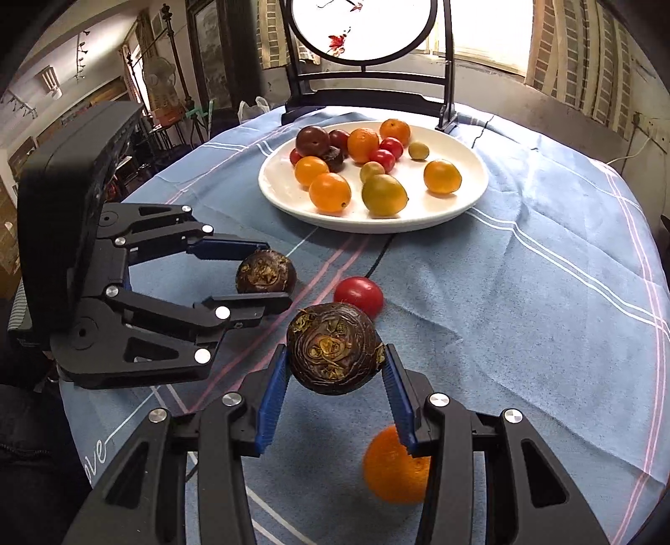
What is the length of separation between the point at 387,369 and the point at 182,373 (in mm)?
91

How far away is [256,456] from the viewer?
6.4cm

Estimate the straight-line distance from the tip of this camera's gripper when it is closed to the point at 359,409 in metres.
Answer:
0.037

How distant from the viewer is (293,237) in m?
0.236

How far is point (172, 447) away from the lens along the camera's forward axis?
57mm

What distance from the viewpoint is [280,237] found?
0.237 metres

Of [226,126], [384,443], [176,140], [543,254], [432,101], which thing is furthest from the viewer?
[176,140]

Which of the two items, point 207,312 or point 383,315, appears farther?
point 383,315

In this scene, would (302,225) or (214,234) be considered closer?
(214,234)

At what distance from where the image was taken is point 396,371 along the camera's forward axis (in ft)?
0.318

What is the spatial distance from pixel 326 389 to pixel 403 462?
0.048 metres

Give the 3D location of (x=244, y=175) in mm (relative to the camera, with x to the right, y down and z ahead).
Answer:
(-134, -160, 332)

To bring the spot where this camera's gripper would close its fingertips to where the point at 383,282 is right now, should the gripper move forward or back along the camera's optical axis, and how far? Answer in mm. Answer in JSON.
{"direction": "forward", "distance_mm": 60}

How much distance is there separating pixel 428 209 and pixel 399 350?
14.3 cm

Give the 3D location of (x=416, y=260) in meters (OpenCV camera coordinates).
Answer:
(0.060, -0.019, 0.188)

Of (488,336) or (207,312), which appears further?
(488,336)

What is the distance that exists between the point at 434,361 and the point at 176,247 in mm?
180

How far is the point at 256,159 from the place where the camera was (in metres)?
0.357

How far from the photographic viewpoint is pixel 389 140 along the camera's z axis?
0.914 ft

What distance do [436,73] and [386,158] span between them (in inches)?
38.15

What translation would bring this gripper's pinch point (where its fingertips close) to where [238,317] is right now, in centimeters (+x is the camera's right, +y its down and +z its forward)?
(-5.5, -1.9, 0.3)

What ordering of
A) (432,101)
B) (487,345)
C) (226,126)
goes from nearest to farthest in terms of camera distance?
(487,345)
(432,101)
(226,126)

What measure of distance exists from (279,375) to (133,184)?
3.968 metres

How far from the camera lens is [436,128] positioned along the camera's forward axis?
0.344 m

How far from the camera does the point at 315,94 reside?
466 millimetres

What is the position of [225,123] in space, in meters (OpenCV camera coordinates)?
(-0.756, -1.105, 1.384)

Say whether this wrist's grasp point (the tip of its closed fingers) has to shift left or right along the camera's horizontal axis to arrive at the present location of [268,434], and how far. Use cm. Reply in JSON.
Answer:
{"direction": "left", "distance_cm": 2.4}
